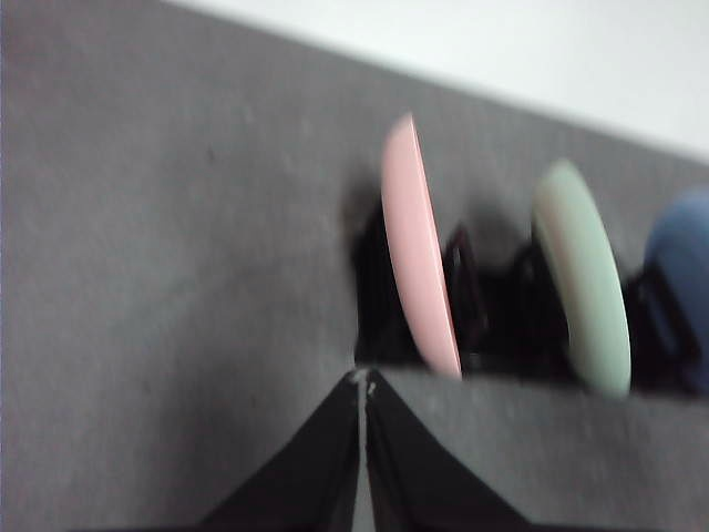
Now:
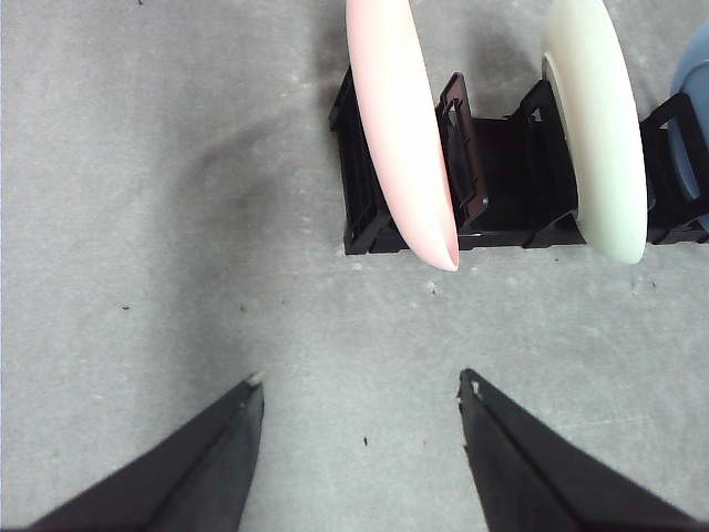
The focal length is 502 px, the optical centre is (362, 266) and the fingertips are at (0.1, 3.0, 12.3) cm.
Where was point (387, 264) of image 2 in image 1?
[392, 375]
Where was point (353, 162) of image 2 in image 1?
[370, 288]
